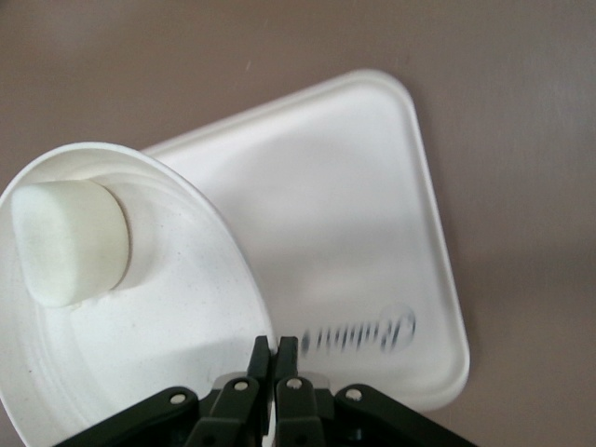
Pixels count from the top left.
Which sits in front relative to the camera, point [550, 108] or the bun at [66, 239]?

The bun at [66, 239].

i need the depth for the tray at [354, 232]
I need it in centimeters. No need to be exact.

25 cm.

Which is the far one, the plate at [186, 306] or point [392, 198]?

Point [392, 198].

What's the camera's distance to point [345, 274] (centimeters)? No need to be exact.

25 cm.

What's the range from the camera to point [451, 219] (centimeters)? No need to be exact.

23 cm.

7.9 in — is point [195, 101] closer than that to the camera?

No.

